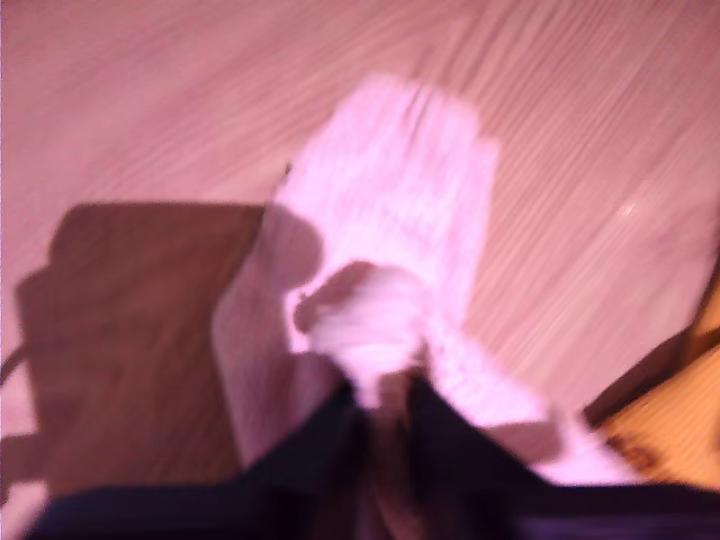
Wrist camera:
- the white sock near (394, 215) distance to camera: 198 millimetres.
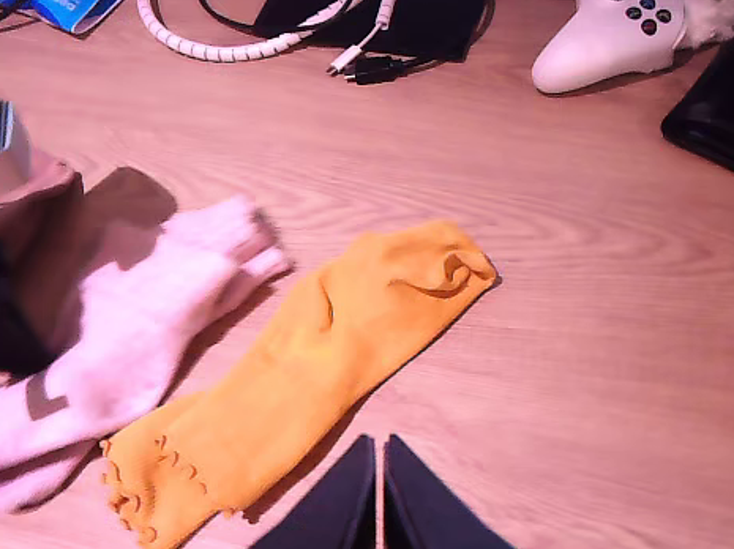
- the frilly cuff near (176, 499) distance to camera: 385 millimetres.
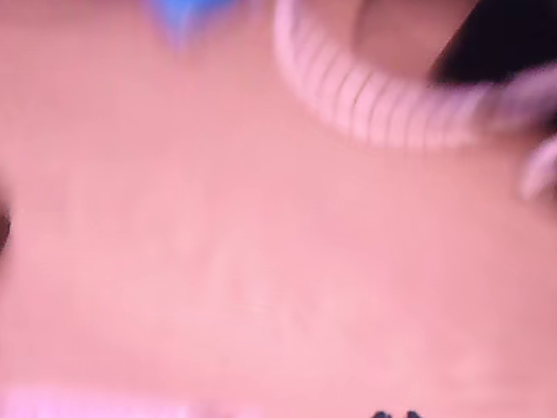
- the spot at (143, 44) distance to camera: 477 millimetres.
